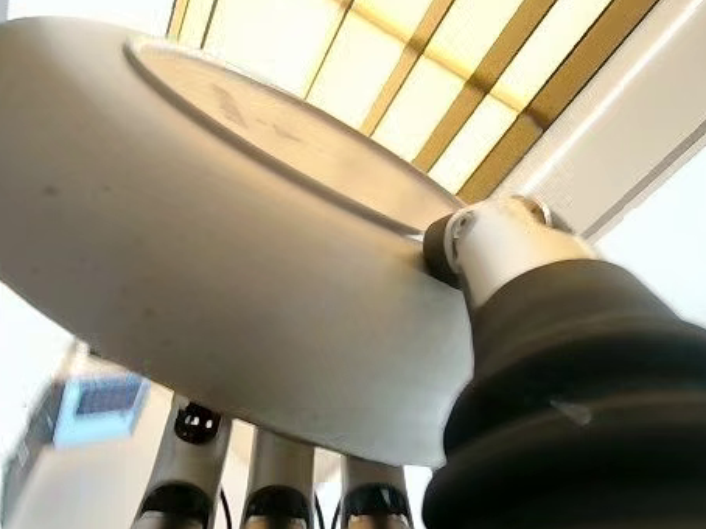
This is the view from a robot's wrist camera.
The depth at the spot at (366,335) is 91 mm.
The segment joining the spot at (291,338) and the spot at (366,335) has a length of 15 mm.
The spot at (94,86) sits 89 mm from the camera.
The camera is separated from the spot at (41,304) by 85 mm.
In camera coordinates, the spot at (258,181) has a depth of 90 mm.
The depth offset of the spot at (291,338) relative to the spot at (650,481) is 43 mm.
In camera coordinates, the spot at (412,336) has a depth of 95 mm.
